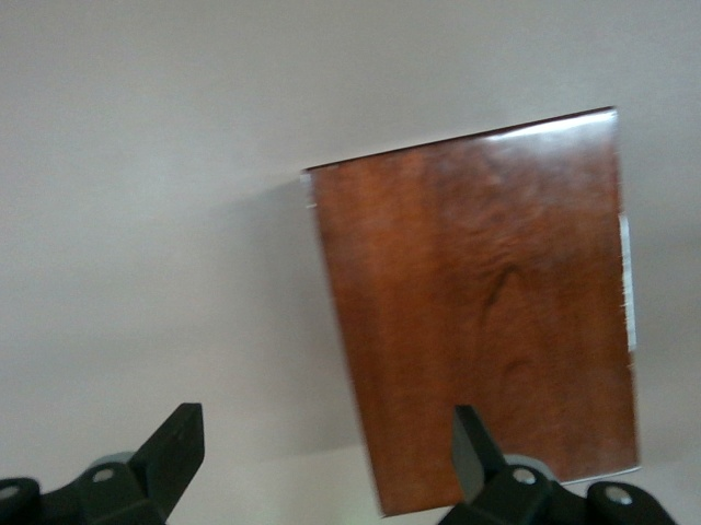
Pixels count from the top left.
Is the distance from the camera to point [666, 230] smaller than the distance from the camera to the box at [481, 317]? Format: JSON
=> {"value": false}
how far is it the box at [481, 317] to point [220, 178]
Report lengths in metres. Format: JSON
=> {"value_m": 0.377}
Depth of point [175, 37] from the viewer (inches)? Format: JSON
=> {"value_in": 20.5}
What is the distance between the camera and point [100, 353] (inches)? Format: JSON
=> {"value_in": 23.9}
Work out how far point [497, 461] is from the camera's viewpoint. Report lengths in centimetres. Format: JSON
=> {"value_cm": 11.6}
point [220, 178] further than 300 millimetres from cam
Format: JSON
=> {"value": true}
